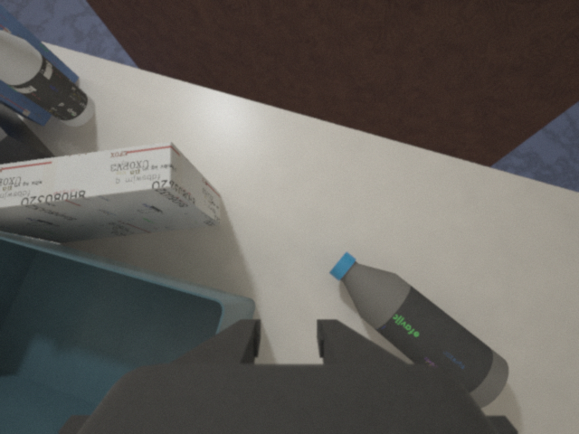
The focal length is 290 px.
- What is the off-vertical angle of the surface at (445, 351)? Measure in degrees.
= 82
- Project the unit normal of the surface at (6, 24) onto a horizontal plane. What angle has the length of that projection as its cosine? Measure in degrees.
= 0
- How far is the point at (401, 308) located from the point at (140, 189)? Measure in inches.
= 9.8
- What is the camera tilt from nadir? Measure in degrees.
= 16
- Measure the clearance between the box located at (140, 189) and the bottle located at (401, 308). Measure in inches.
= 5.7
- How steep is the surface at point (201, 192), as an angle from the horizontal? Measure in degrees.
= 90
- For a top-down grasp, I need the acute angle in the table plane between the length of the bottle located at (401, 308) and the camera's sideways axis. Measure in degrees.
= 41
